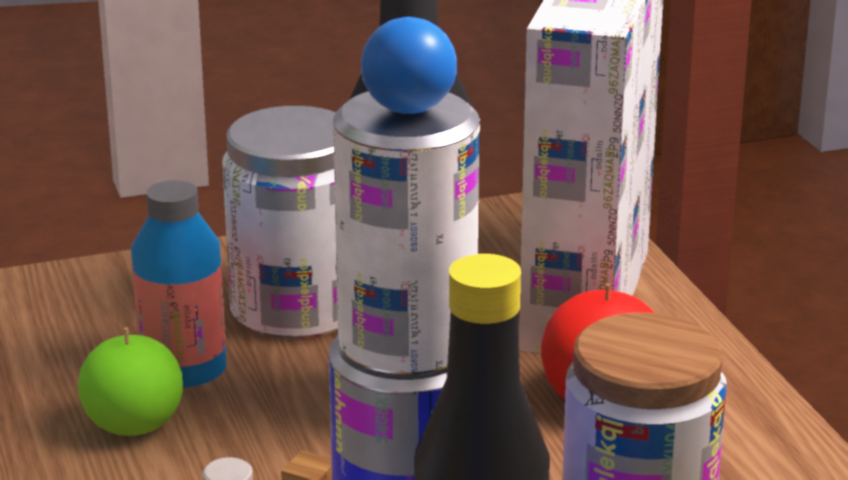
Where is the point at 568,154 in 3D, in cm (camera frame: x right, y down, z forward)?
(8.5, -5.1, 111.8)

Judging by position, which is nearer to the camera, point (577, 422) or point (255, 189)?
point (577, 422)

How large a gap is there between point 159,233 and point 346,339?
26.2cm

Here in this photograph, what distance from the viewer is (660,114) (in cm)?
359.4

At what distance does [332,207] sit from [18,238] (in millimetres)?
2259

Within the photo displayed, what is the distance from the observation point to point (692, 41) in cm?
233.6

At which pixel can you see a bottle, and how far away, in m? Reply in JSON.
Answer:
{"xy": [180, 282], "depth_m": 1.116}

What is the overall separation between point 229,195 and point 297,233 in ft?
0.167

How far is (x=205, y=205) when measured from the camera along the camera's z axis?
3441mm

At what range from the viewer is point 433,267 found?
85.2cm

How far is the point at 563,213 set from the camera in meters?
1.136

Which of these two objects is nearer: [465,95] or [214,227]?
[465,95]

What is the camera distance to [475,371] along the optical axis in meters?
0.797

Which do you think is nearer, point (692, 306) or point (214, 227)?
point (692, 306)

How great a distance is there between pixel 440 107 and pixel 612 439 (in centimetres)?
19.6

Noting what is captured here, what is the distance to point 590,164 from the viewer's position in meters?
1.117

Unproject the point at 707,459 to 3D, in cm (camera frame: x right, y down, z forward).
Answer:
(14.2, 11.0, 94.7)

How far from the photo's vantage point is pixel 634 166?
46.37 inches
